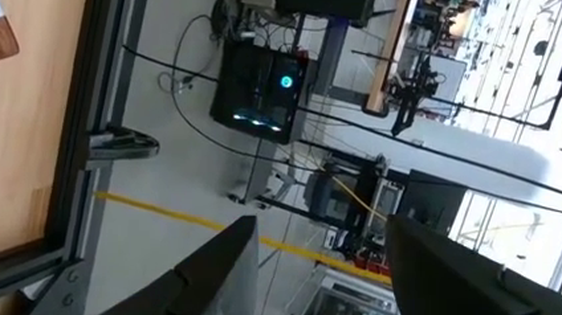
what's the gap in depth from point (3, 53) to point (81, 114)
Around 0.15 metres
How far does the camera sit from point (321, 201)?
Around 3.14 metres
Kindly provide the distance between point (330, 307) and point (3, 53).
Around 5.48 metres
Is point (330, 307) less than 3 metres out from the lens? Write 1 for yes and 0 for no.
0
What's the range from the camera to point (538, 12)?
Around 2.94 metres
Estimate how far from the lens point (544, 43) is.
Around 2.94 metres
